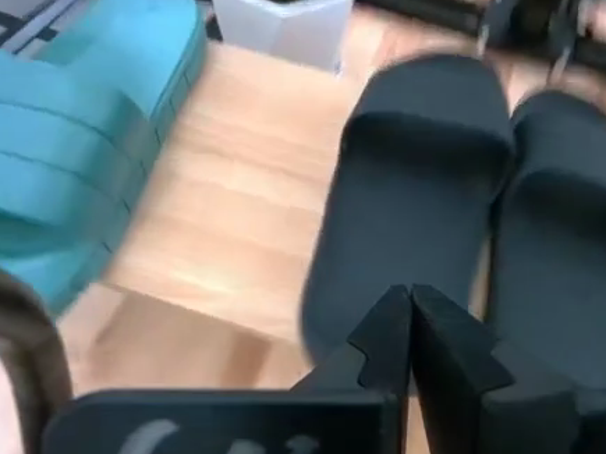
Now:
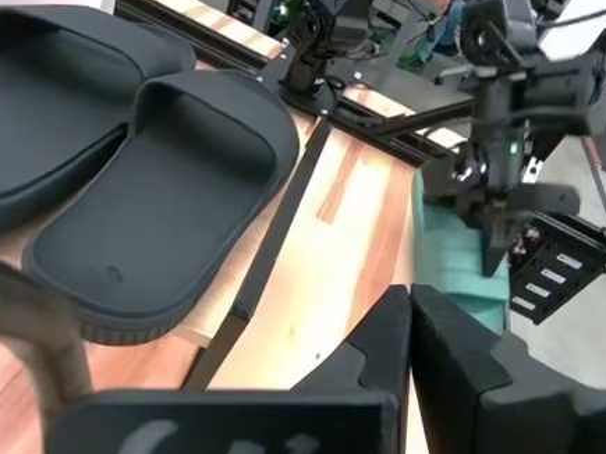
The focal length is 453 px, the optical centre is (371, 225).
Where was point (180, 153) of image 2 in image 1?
[562, 232]
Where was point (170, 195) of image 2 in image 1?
[578, 296]
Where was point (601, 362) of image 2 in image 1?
out of view
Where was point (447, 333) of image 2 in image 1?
on the gripper
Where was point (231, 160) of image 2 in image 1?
out of view
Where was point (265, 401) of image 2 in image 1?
on the gripper
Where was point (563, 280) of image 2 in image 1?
out of view
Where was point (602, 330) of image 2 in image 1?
out of view
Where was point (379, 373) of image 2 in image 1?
on the gripper
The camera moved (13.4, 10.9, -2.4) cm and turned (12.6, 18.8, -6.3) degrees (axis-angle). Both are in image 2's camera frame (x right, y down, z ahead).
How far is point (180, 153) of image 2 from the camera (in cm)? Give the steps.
Same point in image 1: (562, 232)
Lens distortion: small
Without the rotation = (562, 232) rotated by (-12.6, -18.8, 6.3) degrees = (399, 342)
Parallax in x = 399 - 180 = 219 px
Pixels from centre = 399 - 371 = 28 px
Depth = (focal length * move right - pixels from centre * move ahead) / parallax = (453 * 13.4 - 28 * (-2.4)) / 219 = (6070.2 - (-67.2)) / 219 = 6137.4 / 219 = 28.0 cm
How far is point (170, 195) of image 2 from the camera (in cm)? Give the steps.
Same point in image 1: (578, 296)
Lens distortion: small
Without the rotation = (578, 296) rotated by (-12.6, -18.8, 6.3) degrees = (410, 407)
Parallax in x = 410 - 170 = 240 px
Pixels from centre = 410 - 371 = 39 px
Depth = (focal length * move right - pixels from centre * move ahead) / parallax = (453 * 13.4 - 39 * (-2.4)) / 240 = (6070.2 - (-93.6)) / 240 = 6163.8 / 240 = 25.7 cm
